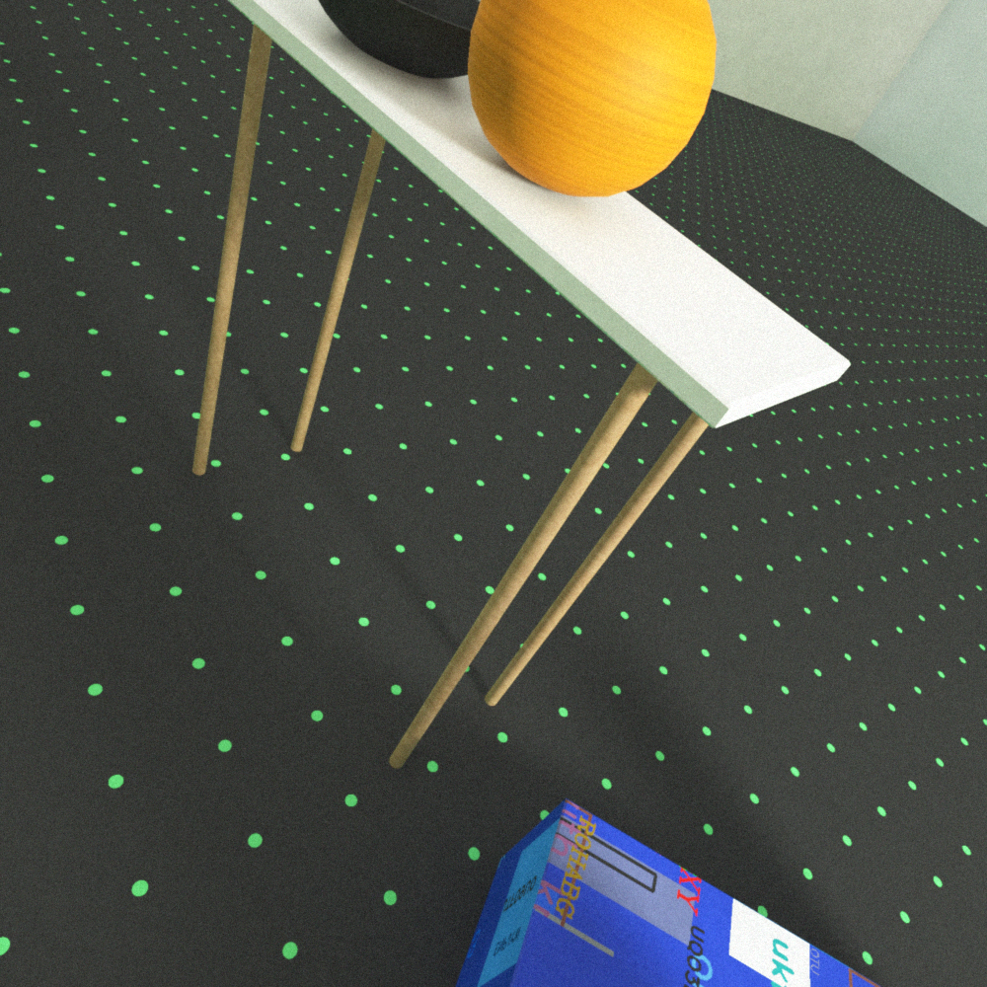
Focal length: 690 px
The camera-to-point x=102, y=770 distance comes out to 28.4 centimeters.
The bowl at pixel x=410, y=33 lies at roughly 23.0 centimeters from the camera.
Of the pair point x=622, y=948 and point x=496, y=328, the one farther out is point x=496, y=328.
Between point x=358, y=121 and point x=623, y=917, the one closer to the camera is point x=623, y=917.
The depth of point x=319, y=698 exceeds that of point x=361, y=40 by 10.0 centimeters.
